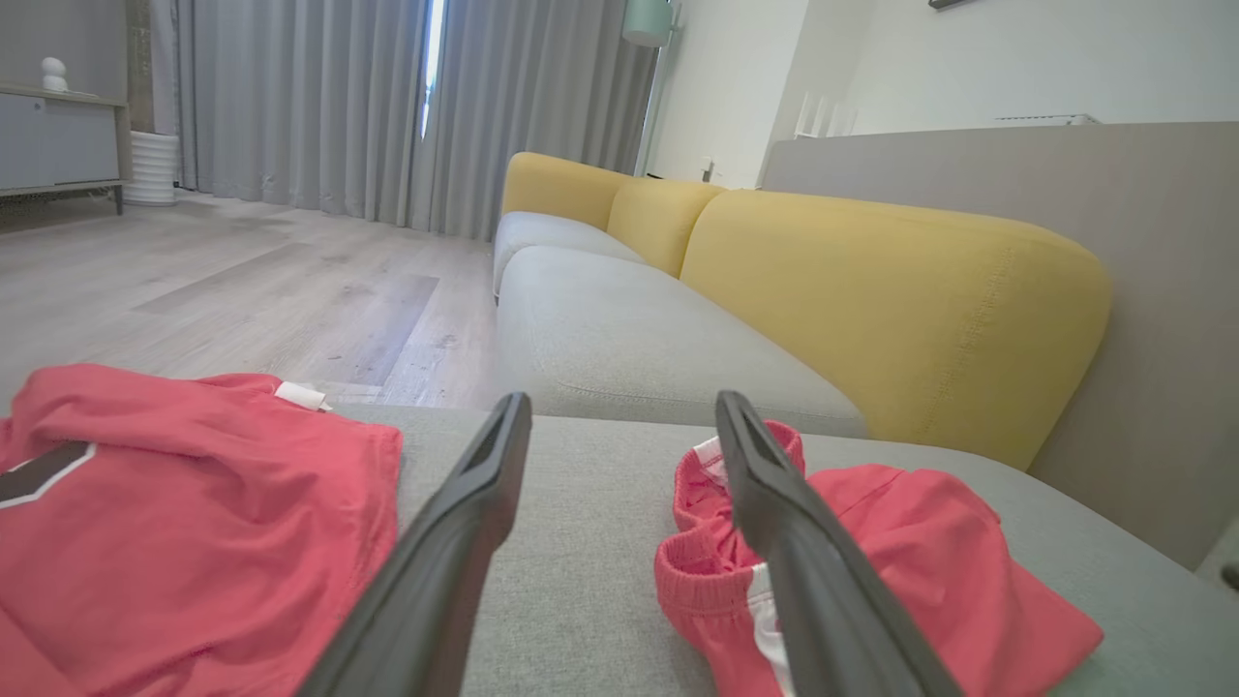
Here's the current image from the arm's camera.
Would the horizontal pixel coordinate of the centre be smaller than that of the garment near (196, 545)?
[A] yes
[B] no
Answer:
[B] no
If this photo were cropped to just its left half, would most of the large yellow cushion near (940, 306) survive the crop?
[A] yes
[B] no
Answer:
[B] no
